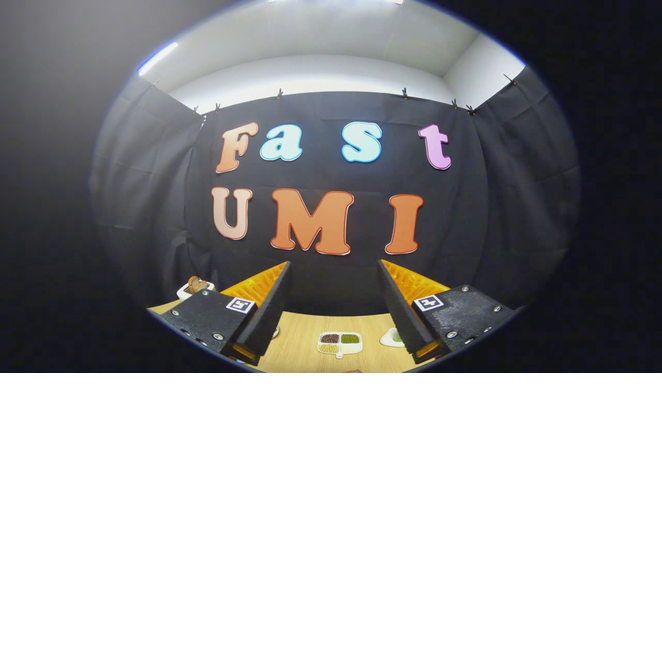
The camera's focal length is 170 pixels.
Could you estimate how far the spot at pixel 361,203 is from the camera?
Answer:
27.3 inches
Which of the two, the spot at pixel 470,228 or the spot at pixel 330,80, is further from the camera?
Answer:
the spot at pixel 330,80
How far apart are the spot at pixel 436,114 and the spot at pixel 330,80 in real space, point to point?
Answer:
28.1 inches
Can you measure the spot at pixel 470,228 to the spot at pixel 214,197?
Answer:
53.2 inches
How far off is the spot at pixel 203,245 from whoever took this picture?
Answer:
28.7 inches
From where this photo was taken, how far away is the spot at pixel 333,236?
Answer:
26.9 inches
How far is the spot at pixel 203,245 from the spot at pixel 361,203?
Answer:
37.1 inches
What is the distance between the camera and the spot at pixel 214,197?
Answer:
29.6 inches
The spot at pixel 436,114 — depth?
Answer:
28.5 inches
